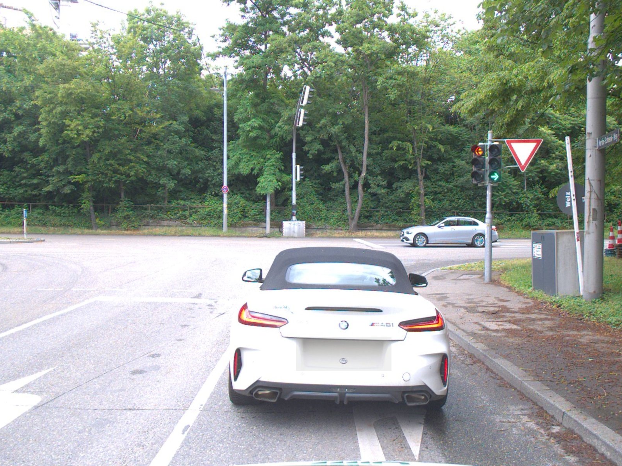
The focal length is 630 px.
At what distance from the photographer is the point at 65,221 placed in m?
40.4

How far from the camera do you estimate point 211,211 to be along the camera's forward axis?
41.0m

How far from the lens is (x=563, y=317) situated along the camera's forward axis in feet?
32.1

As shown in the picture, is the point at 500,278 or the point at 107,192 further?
the point at 107,192

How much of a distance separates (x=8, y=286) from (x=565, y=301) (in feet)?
37.3

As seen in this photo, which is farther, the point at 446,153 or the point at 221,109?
the point at 221,109

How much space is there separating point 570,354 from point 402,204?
113 ft

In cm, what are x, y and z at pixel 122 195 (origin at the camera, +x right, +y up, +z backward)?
(-1180, 224, -3969)

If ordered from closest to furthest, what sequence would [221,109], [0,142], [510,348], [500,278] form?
[510,348], [500,278], [0,142], [221,109]

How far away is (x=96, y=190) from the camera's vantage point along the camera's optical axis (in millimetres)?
40968

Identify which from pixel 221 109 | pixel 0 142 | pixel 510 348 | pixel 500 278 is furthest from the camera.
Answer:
pixel 221 109

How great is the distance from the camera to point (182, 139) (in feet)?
134

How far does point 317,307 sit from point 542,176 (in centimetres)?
4410

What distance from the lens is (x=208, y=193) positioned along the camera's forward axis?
4328 centimetres

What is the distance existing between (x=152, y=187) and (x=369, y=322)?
3865 cm

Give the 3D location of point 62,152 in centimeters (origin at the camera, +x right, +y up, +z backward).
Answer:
(-1552, 478, -3961)

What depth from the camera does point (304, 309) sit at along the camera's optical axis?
4710 mm

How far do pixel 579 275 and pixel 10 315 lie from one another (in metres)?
10.1

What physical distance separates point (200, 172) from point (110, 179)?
7.24m

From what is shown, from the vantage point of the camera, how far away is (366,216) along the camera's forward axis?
154 feet

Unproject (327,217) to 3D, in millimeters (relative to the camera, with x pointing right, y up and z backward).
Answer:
(1108, 965, -41262)

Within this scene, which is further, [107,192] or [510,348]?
[107,192]

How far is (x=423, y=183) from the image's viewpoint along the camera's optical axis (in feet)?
132
